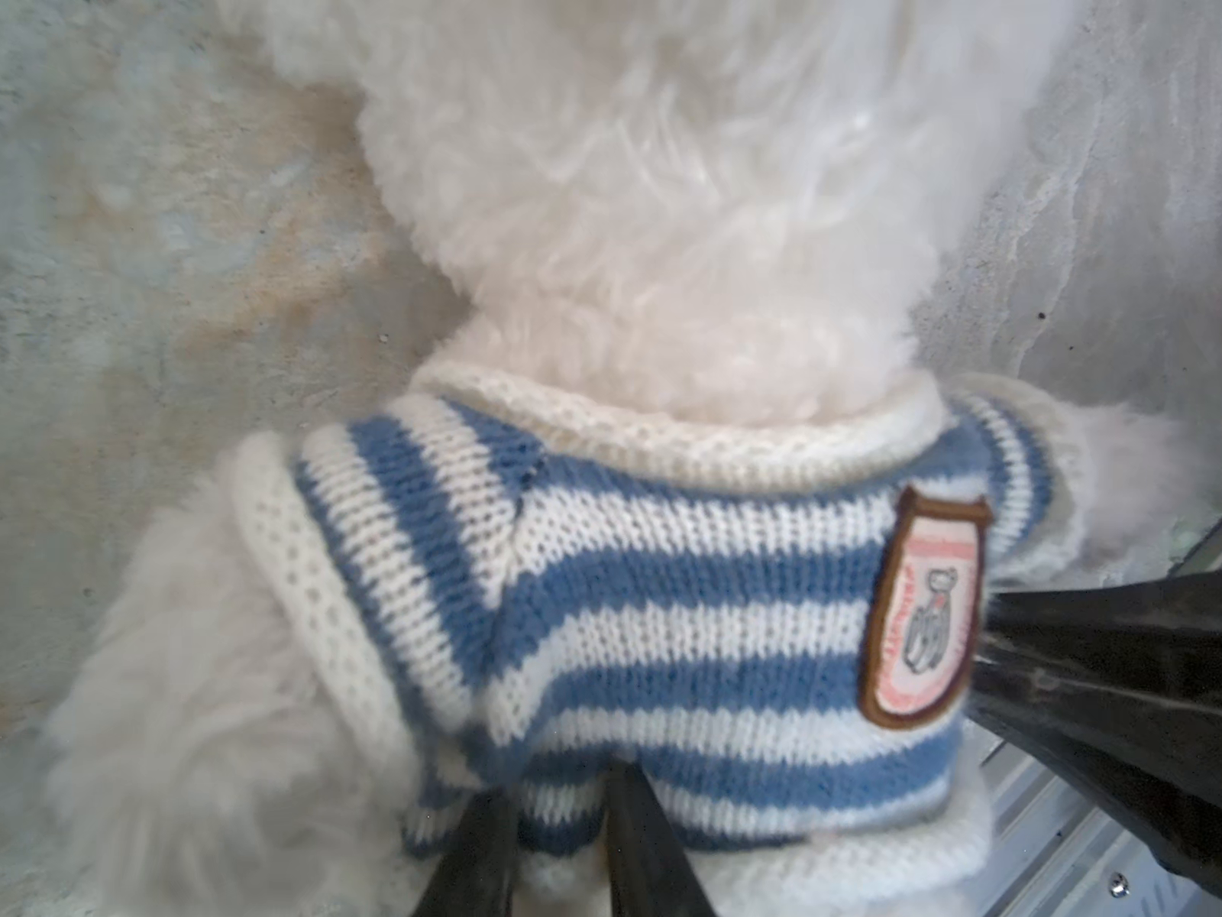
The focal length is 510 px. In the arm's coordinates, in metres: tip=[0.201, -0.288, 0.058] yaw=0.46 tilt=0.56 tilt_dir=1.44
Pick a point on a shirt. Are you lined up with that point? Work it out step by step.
Shirt: pixel (644, 604)
Going straight down, the gripper lands at: (554, 784)
Error right in the picture ≈ 0.004 m
Error up in the picture ≈ 0.036 m
Picture right, in the arm's axes = (cos(yaw), sin(yaw)) = (cos(0.46), sin(0.46)) = (0.896, 0.444)
Picture up, in the arm's axes = (-sin(yaw), cos(yaw)) = (-0.444, 0.896)
Move = error right · picture right + error up · picture up = 0.004 · (0.896, 0.444) + 0.036 · (-0.444, 0.896) = (-0.012, 0.034) m
Target = tip + move = (0.201, -0.288) + (-0.012, 0.034) = (0.189, -0.254) m
Length of the move = √((-0.012)² + 0.034²) = 0.036 m
Lined up (within 0.02 m)? 0.036 ≥ 0.02, so no
